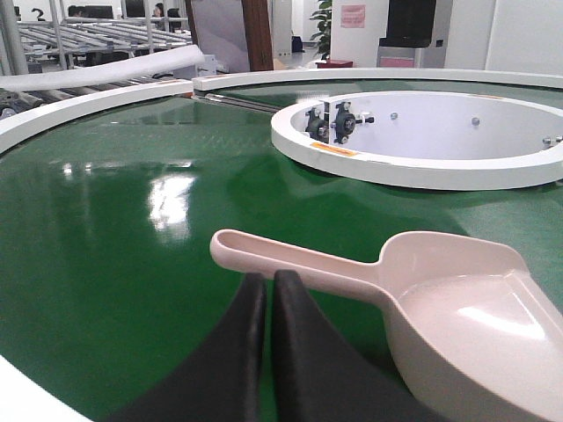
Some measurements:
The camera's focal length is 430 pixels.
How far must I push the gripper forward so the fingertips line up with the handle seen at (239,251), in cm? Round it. 15 cm more.
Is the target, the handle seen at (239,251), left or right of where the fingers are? It's left for the handle seen at (239,251).
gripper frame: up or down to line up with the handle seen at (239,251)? Move the gripper down.
